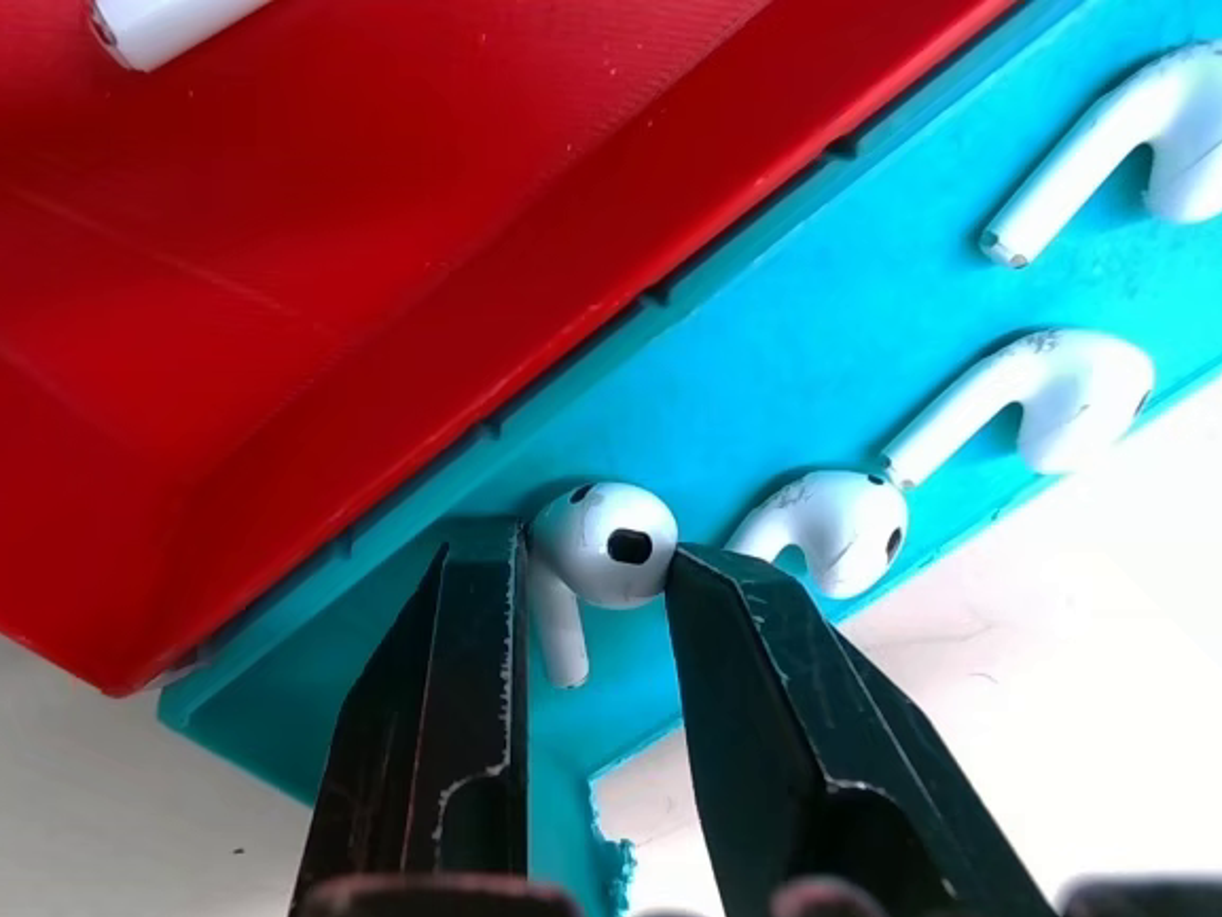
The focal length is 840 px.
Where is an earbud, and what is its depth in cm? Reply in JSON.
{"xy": [843, 517], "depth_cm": 10.0}
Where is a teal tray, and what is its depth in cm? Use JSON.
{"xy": [784, 354], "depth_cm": 9.5}
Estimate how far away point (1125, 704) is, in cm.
14.0
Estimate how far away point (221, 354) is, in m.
0.091
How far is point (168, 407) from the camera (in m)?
0.093
